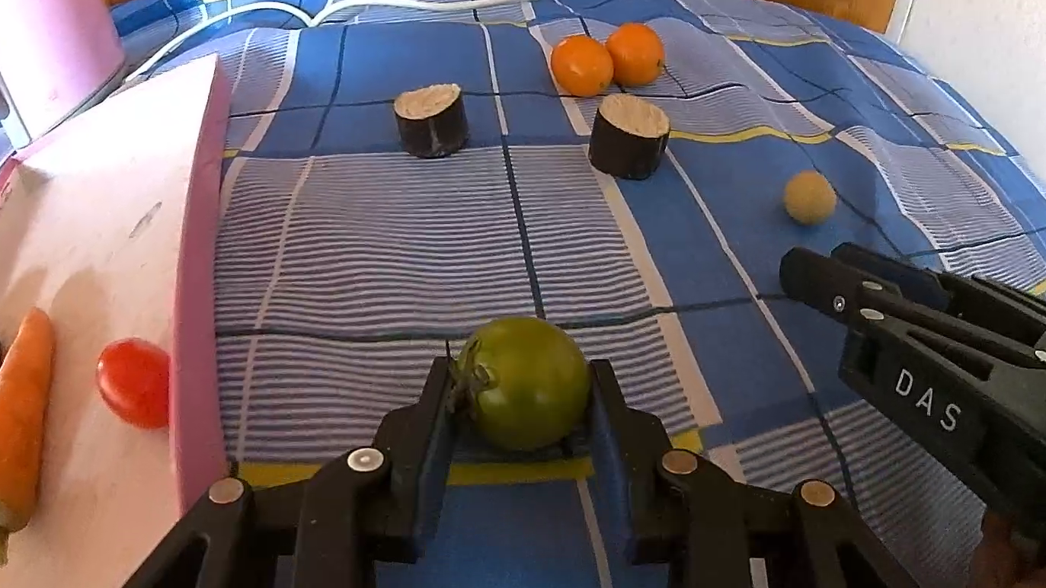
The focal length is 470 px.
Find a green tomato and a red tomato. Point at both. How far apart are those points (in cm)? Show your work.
Green tomato: pixel (526, 382), depth: about 10.1 cm
Red tomato: pixel (135, 382), depth: about 9.3 cm
Gap in the image plane: about 10.8 cm
Depth gap = 10.1 - 9.3 = 0.8 cm
Distance = sqrt(gap in the image plane^2 + depth gap^2) = sqrt(10.8^2 + 0.8^2) = 10.8 cm
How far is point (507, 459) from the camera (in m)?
0.114
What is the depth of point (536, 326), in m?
0.112
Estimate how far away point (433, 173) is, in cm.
20.1
